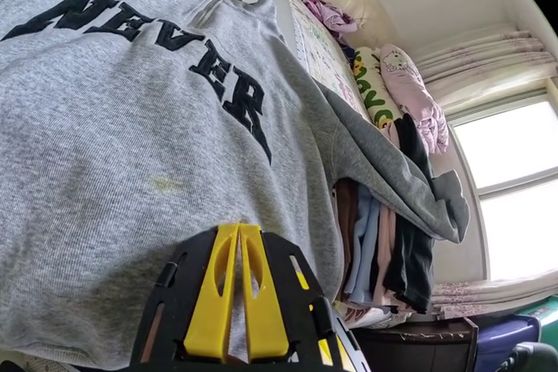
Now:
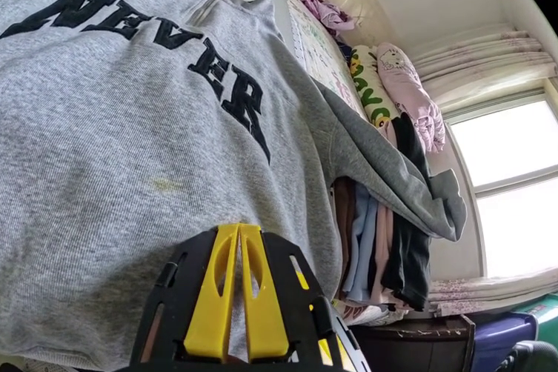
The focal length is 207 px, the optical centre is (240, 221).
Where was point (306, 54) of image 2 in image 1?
[308, 56]
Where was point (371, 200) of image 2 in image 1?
[373, 201]
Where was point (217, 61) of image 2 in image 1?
[218, 62]
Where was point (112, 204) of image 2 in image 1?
[112, 202]
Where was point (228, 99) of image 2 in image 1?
[229, 100]
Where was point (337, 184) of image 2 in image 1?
[339, 186]
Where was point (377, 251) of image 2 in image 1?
[379, 253]
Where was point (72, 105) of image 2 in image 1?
[74, 105]
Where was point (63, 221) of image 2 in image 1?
[64, 218]
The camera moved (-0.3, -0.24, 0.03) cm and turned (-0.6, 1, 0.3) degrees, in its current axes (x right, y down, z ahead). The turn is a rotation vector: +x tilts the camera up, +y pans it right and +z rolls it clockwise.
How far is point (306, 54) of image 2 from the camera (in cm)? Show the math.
In image 1: (308, 56)
Lens distortion: too large to triangulate
Depth by eye ≈ 50.6 cm
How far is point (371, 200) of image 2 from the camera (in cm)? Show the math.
In image 1: (373, 201)
Lens distortion: too large to triangulate
Depth by eye ≈ 32.8 cm
